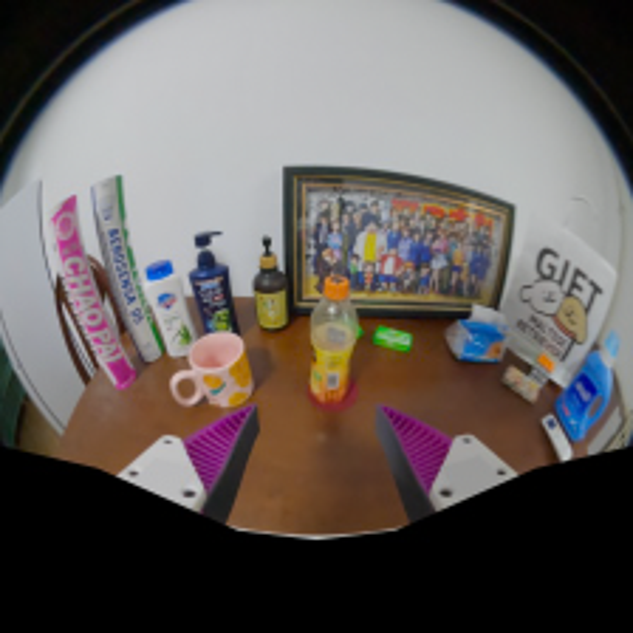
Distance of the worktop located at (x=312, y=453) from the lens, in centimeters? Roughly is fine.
Roughly 32 centimeters.

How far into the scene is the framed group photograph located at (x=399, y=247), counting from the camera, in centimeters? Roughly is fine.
Roughly 54 centimeters.

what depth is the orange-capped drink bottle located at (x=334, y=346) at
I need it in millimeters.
Roughly 324 millimeters.

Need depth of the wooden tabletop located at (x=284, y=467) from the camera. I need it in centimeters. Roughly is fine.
Roughly 30 centimeters.

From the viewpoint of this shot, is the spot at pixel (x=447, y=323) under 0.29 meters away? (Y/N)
N.

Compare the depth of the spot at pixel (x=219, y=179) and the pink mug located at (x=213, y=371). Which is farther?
The spot at pixel (x=219, y=179).

